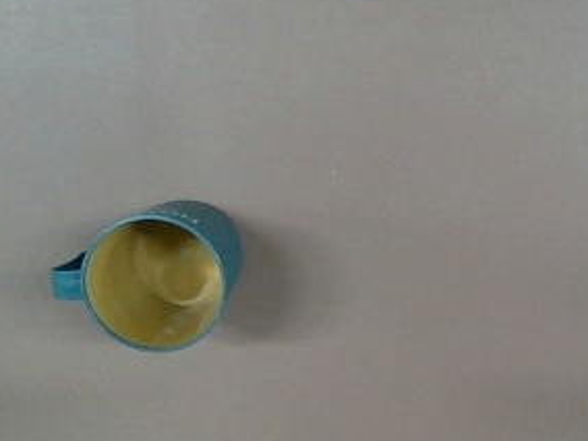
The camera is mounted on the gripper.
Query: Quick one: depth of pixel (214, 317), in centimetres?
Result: 48.0 cm
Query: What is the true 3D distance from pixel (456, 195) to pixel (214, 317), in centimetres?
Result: 18.3 cm
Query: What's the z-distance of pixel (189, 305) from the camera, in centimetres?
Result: 55.4 cm
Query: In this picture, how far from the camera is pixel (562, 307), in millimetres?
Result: 541 mm
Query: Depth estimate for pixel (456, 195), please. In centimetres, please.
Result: 53.8 cm
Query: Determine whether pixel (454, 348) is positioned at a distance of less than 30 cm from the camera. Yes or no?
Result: No
